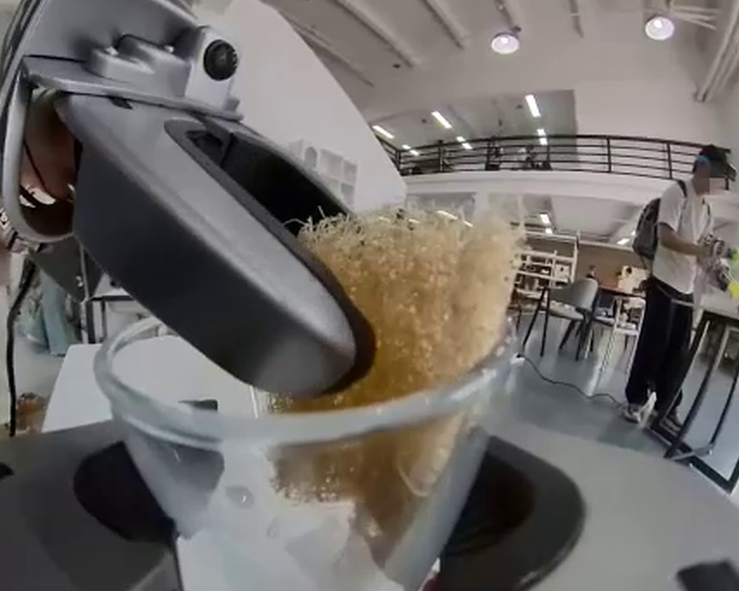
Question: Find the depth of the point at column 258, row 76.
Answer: 2.08 m

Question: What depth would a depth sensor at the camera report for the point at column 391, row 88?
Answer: 6.04 m

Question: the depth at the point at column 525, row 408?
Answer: 1.39 m

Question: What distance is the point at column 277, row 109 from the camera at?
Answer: 2.38 m

